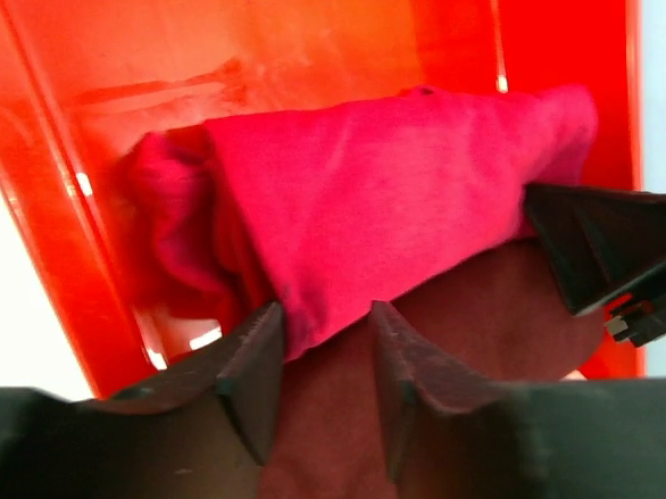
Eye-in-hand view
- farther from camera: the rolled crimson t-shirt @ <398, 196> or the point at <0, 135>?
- the rolled crimson t-shirt @ <398, 196>
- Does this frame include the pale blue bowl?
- nope
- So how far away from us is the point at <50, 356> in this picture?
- around 16.2 cm
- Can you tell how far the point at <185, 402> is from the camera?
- around 6.7 cm
